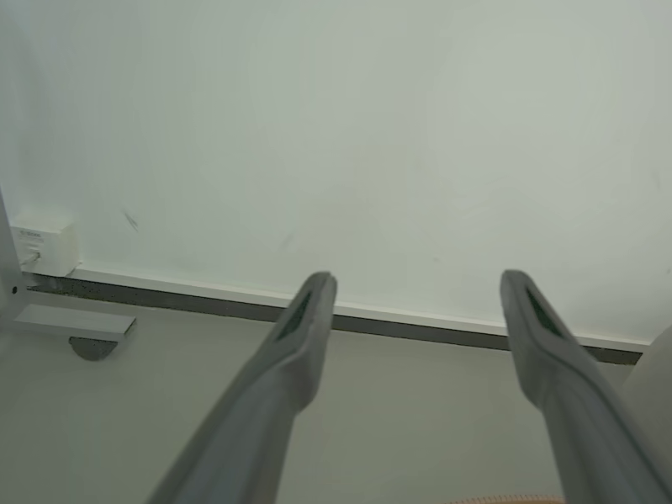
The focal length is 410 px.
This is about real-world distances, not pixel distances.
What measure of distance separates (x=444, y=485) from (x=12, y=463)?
579 mm

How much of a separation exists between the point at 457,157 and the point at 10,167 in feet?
2.432

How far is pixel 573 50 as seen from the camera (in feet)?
1.858

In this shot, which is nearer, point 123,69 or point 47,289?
point 123,69

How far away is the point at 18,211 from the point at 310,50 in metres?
0.579

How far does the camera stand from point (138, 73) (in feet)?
2.158

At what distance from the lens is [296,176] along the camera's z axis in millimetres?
711

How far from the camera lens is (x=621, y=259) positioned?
72.8 centimetres

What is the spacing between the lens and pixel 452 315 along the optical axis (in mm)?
827

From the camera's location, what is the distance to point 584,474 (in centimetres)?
5.8

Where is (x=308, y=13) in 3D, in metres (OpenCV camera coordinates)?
(-0.038, -0.339, 0.591)

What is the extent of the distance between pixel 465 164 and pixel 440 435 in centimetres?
46.0

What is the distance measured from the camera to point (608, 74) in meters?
0.575

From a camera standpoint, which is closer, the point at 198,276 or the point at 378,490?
the point at 378,490

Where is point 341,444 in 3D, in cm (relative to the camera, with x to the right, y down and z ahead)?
(1.0, 29.8, 63.8)

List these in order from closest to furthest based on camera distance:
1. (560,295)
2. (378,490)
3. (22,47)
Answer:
(378,490) → (22,47) → (560,295)

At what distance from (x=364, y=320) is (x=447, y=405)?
0.767ft

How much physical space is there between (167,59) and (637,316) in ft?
3.304

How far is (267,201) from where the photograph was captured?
73.9cm

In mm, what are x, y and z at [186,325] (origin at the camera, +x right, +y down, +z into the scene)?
(-278, 139, 831)

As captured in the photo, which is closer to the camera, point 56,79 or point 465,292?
point 56,79

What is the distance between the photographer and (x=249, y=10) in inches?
23.55

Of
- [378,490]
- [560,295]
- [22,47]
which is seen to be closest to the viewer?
[378,490]
